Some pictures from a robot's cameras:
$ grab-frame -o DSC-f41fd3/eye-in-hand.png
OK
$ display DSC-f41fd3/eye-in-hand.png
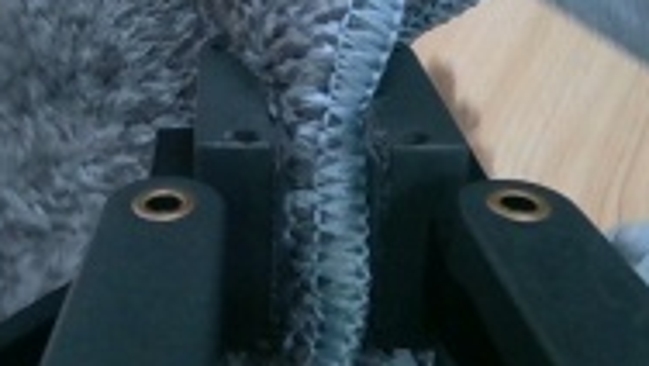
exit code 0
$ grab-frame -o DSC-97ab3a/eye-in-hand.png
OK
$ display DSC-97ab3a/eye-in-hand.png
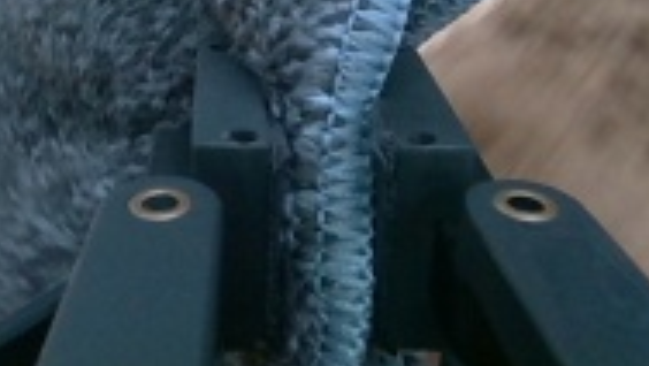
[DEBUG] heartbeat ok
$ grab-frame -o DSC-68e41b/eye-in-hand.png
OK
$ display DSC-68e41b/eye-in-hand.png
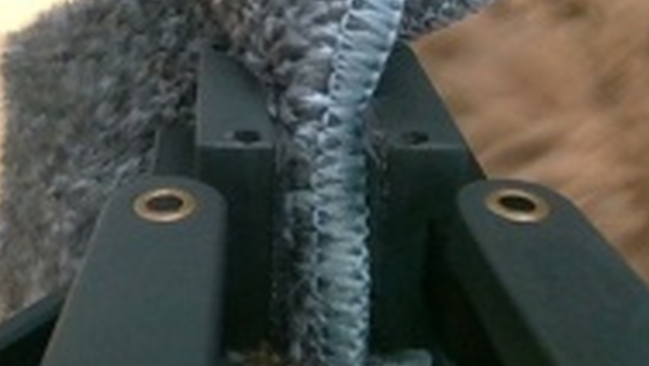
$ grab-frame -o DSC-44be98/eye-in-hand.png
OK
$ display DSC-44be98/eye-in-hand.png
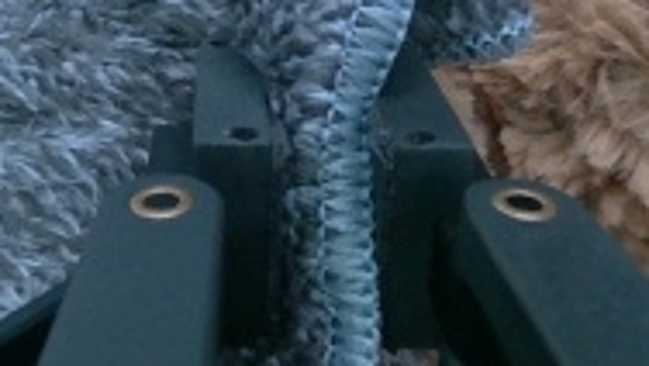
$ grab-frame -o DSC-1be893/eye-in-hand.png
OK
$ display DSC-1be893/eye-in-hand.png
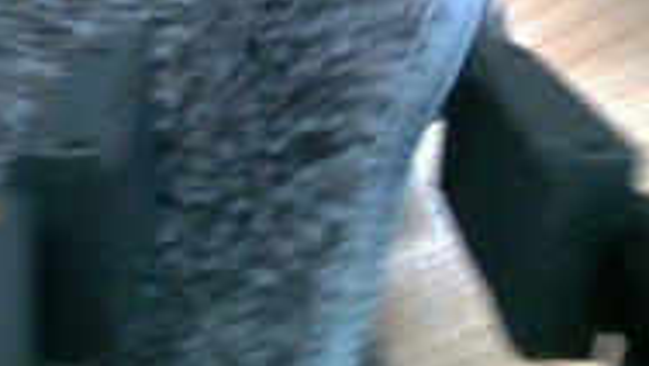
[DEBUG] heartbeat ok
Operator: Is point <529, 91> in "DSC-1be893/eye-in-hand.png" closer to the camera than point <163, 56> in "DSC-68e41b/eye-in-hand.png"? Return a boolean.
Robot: True
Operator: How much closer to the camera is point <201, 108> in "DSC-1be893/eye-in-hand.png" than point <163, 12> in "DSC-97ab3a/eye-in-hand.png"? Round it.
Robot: 3 cm.
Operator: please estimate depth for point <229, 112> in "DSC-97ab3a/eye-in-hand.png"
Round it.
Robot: 9 cm.
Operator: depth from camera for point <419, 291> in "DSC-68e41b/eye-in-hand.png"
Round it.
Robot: 9 cm.
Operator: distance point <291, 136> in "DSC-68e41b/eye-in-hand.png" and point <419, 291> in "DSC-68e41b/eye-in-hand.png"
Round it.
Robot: 2 cm.
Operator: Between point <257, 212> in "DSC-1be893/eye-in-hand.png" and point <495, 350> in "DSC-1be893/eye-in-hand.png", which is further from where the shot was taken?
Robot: Point <495, 350> in "DSC-1be893/eye-in-hand.png".
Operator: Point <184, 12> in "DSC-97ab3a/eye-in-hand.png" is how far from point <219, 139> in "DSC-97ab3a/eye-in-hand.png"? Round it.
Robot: 5 cm.
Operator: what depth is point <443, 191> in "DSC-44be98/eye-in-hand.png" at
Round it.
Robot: 9 cm.
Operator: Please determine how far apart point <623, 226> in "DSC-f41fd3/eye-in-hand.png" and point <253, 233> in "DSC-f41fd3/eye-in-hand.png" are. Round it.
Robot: 27 cm.
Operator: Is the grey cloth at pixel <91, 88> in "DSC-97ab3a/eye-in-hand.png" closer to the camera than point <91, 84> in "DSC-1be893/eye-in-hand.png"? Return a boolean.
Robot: False
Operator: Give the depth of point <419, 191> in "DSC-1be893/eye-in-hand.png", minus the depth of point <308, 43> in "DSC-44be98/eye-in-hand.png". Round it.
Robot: 4 cm.
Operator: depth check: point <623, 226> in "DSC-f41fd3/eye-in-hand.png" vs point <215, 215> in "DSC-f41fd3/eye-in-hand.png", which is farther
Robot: Point <623, 226> in "DSC-f41fd3/eye-in-hand.png".
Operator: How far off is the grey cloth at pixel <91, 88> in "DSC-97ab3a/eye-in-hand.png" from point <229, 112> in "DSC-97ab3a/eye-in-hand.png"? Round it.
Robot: 6 cm.
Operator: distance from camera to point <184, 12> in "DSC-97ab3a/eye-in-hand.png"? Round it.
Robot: 13 cm.
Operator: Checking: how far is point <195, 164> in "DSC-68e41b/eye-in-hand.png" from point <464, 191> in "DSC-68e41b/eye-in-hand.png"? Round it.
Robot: 3 cm.
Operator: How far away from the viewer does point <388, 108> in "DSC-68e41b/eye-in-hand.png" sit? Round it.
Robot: 9 cm.
